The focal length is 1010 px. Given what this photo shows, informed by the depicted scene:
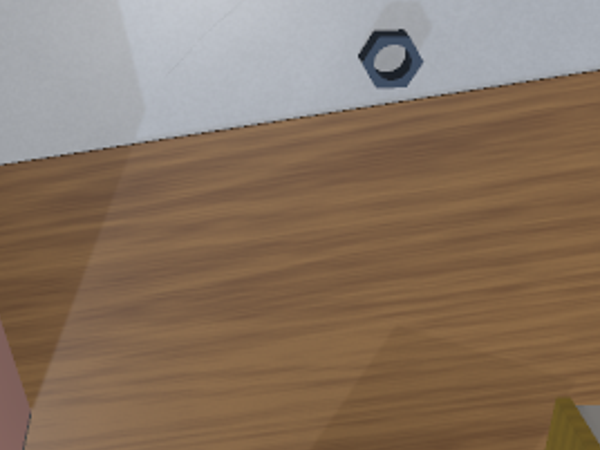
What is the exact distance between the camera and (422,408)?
0.743 ft

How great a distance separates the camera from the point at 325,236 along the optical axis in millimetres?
205

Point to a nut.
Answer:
(397, 75)

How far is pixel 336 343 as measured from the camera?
217 millimetres

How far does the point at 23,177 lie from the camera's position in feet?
0.631

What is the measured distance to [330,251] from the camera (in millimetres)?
207

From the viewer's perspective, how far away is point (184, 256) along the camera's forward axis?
20.4 cm

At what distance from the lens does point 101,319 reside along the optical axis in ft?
0.683
